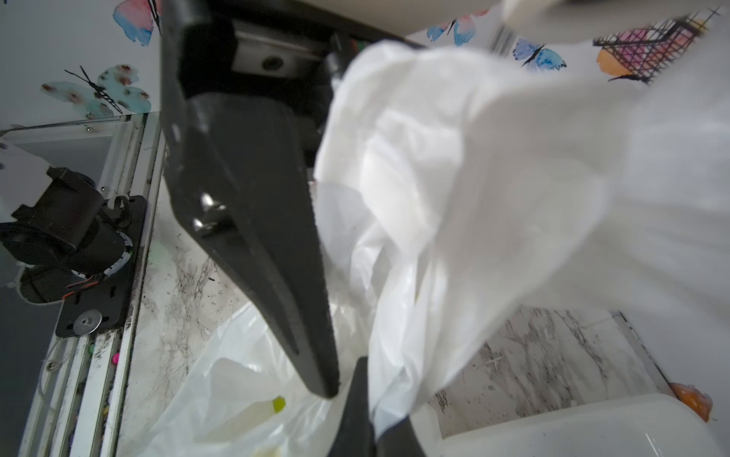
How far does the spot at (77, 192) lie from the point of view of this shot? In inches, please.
11.9 inches.

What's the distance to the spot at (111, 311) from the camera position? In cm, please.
33.8 centimetres.

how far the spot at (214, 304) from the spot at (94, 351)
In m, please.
0.141 metres.

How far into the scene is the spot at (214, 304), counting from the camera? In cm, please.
36.7 centimetres.

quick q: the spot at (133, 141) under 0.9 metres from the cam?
Yes.

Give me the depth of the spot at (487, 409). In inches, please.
13.2 inches.

